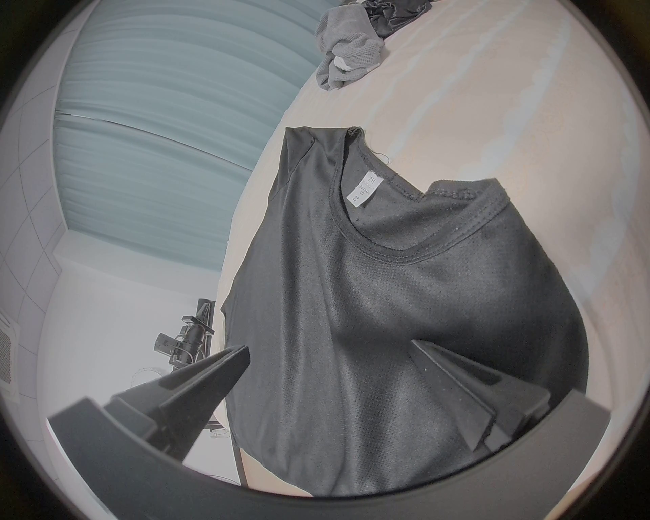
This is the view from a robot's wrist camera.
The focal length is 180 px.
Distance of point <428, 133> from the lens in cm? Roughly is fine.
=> 10 centimeters
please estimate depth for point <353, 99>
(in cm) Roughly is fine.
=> 21 centimeters
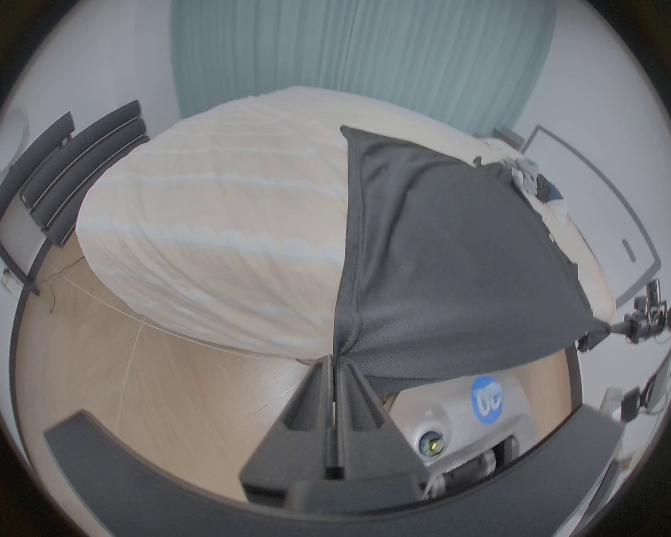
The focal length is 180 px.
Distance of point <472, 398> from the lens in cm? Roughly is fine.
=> 23 centimeters
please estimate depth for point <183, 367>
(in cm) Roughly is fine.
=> 39 centimeters
